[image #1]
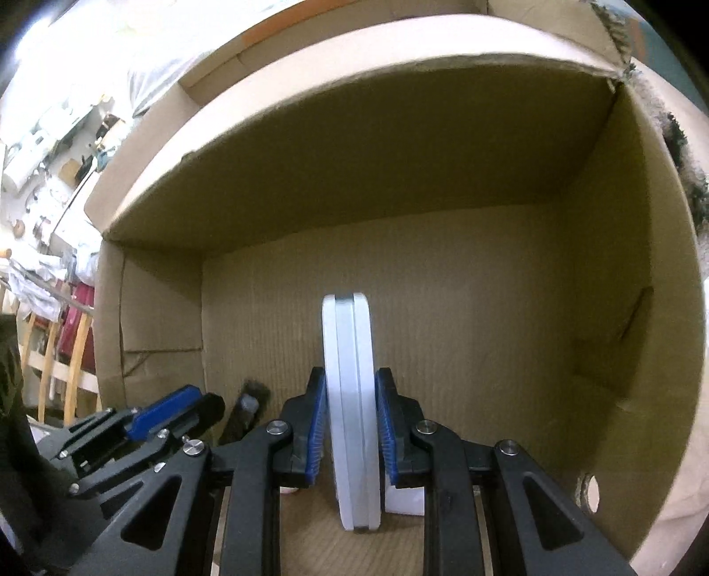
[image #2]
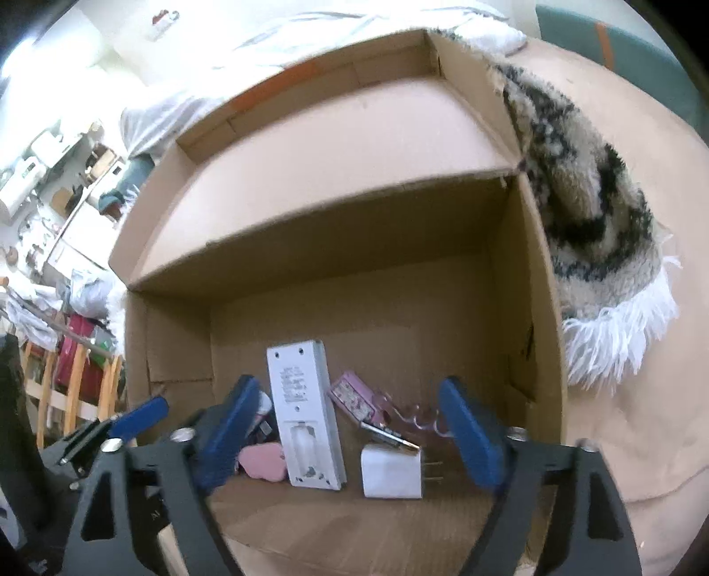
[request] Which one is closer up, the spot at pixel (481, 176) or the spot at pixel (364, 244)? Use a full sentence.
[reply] Looking at the spot at pixel (481, 176) and the spot at pixel (364, 244), the camera sits closer to the spot at pixel (481, 176).
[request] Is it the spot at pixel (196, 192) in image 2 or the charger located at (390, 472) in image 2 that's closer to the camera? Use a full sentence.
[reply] Between the spot at pixel (196, 192) in image 2 and the charger located at (390, 472) in image 2, the one that comes first in depth is the charger located at (390, 472) in image 2.
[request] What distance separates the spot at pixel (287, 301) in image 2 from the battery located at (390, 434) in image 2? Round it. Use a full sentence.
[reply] Measured in 3D, the distance from the spot at pixel (287, 301) in image 2 to the battery located at (390, 434) in image 2 is 14 centimetres.
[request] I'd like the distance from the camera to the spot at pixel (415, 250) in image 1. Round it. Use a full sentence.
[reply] Measured from the camera, the spot at pixel (415, 250) in image 1 is 15 centimetres away.
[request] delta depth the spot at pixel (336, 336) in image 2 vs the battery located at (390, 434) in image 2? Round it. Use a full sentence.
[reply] Relative to the battery located at (390, 434) in image 2, the spot at pixel (336, 336) in image 2 is further back by 5 centimetres.
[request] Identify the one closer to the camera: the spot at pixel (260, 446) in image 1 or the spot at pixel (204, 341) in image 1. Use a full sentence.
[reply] In the depth comparison of the spot at pixel (260, 446) in image 1 and the spot at pixel (204, 341) in image 1, the closer one is the spot at pixel (260, 446) in image 1.
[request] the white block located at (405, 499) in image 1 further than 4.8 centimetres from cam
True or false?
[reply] true
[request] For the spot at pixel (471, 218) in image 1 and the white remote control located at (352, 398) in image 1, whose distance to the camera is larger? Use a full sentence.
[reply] Measured from the camera, the farther of the spot at pixel (471, 218) in image 1 and the white remote control located at (352, 398) in image 1 is the spot at pixel (471, 218) in image 1.
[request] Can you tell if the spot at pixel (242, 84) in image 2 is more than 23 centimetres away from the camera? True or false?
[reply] true
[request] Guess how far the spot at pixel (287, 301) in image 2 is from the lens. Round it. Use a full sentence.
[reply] The distance between the lens and the spot at pixel (287, 301) in image 2 is 23 centimetres.
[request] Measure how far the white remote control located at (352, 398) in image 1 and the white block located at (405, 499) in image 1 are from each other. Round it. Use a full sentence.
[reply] Measured in 3D, the distance from the white remote control located at (352, 398) in image 1 to the white block located at (405, 499) in image 1 is 7 centimetres.
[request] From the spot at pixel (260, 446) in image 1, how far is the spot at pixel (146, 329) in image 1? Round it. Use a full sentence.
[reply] Measured in 3D, the distance from the spot at pixel (260, 446) in image 1 to the spot at pixel (146, 329) in image 1 is 16 centimetres.
